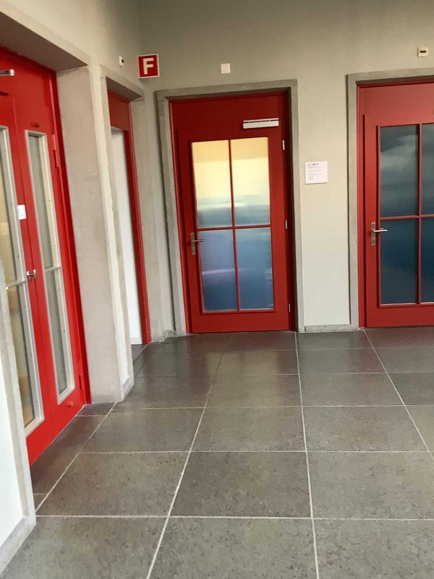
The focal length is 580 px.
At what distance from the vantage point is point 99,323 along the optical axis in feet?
13.8

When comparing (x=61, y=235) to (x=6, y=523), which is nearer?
(x=6, y=523)

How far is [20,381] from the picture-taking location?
132 inches

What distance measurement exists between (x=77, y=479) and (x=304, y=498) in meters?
1.24

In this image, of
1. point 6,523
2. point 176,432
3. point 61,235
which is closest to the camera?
point 6,523

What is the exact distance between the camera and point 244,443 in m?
3.52

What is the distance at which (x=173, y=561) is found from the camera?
2460 millimetres

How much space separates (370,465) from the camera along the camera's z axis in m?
3.15

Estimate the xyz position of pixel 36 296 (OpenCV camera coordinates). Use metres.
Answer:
(-1.12, 0.04, 3.61)

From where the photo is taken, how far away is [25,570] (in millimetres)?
2467

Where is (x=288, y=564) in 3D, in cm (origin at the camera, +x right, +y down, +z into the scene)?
(30, 114, 240)

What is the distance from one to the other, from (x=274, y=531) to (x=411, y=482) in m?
0.81

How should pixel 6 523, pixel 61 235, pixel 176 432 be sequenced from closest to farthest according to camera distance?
pixel 6 523, pixel 176 432, pixel 61 235

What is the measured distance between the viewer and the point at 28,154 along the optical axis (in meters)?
3.53

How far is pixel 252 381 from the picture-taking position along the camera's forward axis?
4599 millimetres

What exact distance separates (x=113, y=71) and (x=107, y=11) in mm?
441

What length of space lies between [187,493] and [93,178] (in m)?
2.27

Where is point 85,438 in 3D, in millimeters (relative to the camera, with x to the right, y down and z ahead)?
(-837, 951, 3712)

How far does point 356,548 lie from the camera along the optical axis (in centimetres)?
248

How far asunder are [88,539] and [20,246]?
1694 mm

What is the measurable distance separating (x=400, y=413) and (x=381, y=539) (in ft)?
4.56

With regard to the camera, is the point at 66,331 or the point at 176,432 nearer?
the point at 176,432
